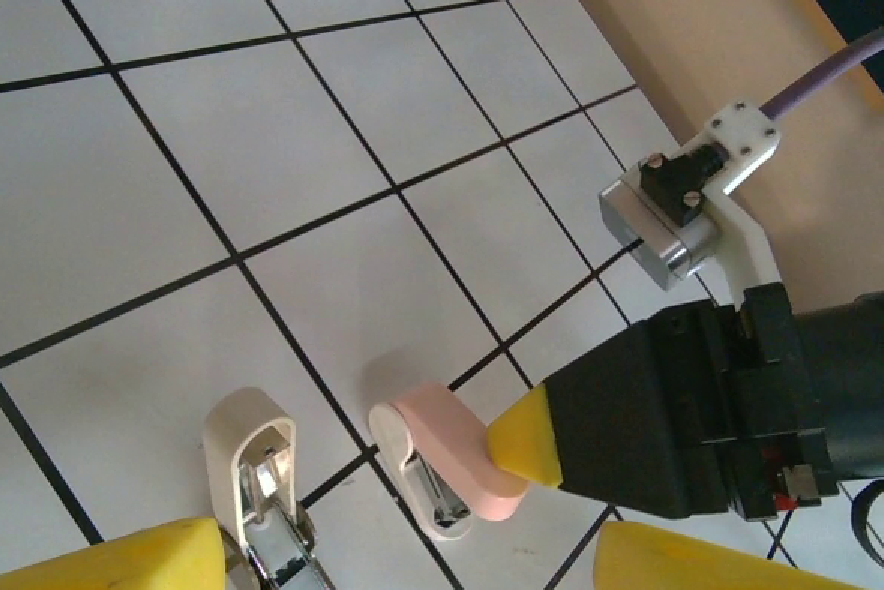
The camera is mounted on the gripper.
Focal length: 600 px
Give the lateral move that would center the gripper on the white stapler located at column 257, row 488. Roughly is fine.
4 cm to the left
How far does the hand need to go straight ahead to be even with the white stapler located at column 257, row 488? Roughly is fine.
7 cm
